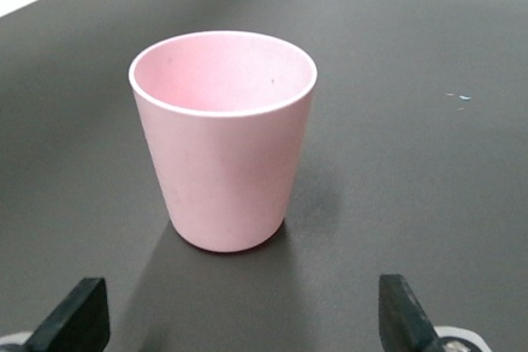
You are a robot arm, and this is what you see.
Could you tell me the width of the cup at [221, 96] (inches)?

2.5 in.

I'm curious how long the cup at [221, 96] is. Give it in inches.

3.9 in.

